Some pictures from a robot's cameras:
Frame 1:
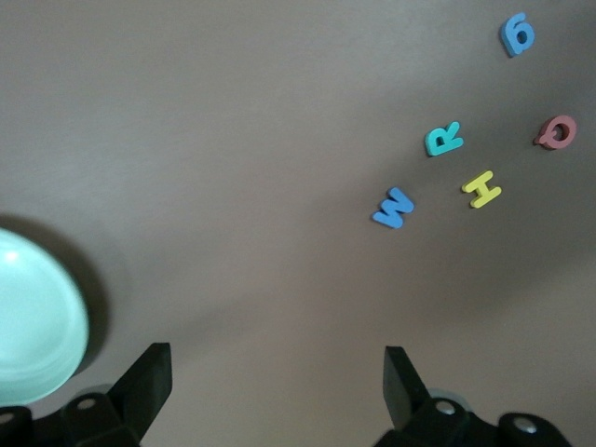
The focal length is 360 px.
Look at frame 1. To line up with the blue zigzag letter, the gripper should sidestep right.
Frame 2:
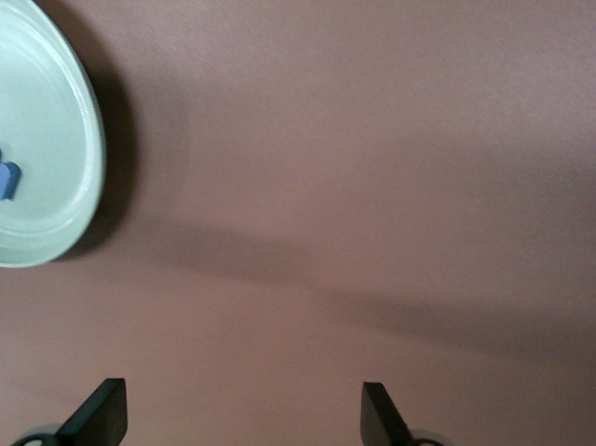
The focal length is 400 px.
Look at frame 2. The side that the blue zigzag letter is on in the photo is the left.
